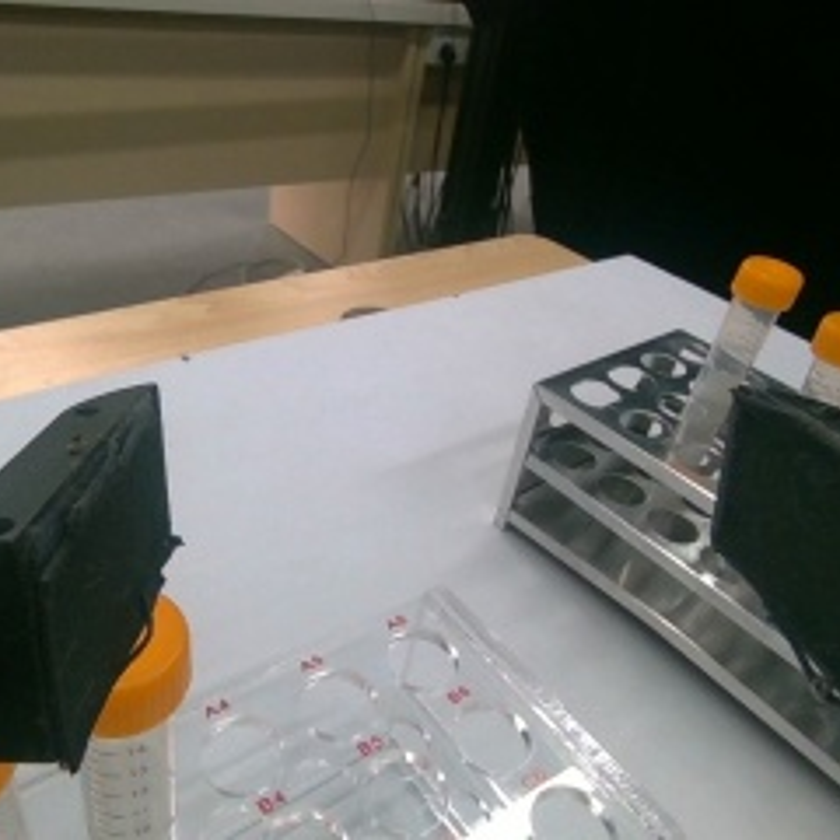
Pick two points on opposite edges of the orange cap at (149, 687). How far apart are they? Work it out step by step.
Real size ≈ 1.8 cm
Endpoints: (124, 737), (184, 622)
Size in pixels = sqrt((184 - 124)^2 + (737 - 622)^2) = 130 px
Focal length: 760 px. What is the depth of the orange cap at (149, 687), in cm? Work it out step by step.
Depth = focal length * real size / size in pixels = 760 * 1.8 / 130 = 10.5 cm
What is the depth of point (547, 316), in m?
0.509
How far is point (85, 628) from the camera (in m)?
0.070
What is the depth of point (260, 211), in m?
2.478
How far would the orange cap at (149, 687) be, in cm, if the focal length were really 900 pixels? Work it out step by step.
Depth = focal length * real size / size in pixels = 900 * 1.8 / 130 = 12.5 cm
